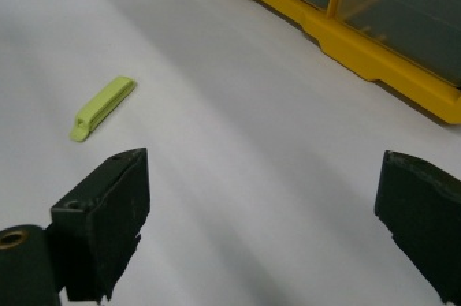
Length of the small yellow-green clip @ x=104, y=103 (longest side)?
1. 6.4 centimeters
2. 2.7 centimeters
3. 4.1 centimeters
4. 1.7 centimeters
1.
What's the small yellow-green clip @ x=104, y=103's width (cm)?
1.6 centimeters
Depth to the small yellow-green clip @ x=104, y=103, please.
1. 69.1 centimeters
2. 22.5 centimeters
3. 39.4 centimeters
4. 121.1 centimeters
2.
